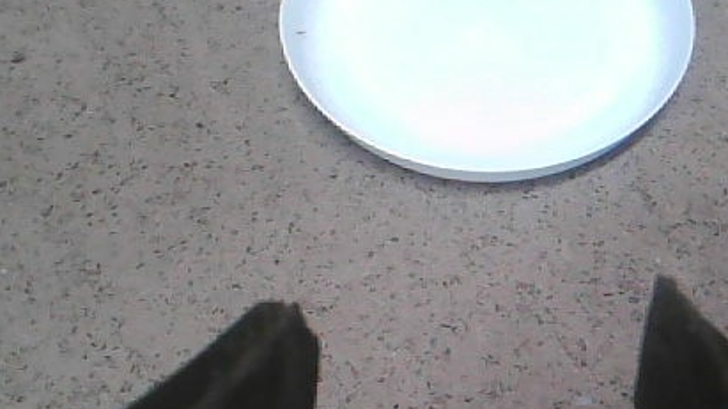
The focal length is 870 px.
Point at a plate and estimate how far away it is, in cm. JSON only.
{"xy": [486, 29], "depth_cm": 40.3}
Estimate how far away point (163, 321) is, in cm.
31.8
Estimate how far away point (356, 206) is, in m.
0.35
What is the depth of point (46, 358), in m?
0.31
